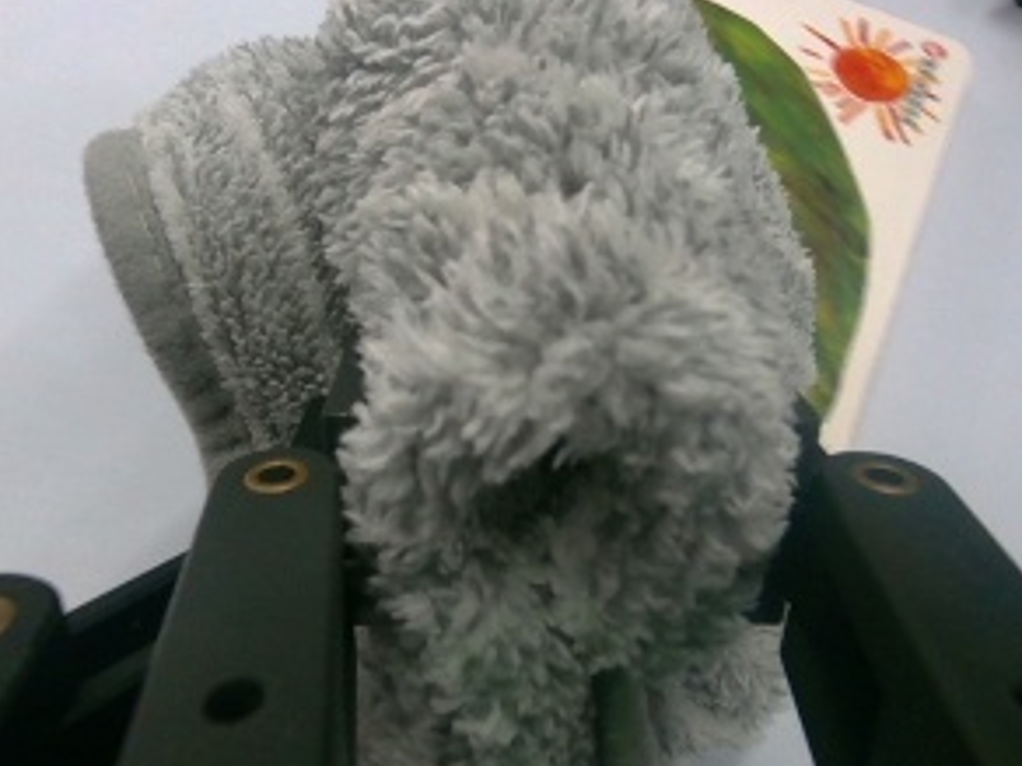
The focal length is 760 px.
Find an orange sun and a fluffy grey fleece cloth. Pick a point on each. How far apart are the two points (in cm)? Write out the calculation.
Orange sun: pixel (873, 78), depth ~ 21.4 cm
Fluffy grey fleece cloth: pixel (512, 99), depth ~ 7.8 cm
Difference across the image ~ 12.0 cm
Depth difference = 21.4 - 7.8 = 13.6 cm
Distance = sqrt(difference across the image**2 + depth difference**2) = sqrt(12.0**2 + 13.6**2) = 18.1 cm
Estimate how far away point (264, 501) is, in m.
0.071
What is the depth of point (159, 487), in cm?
16.2
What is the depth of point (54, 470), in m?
0.163
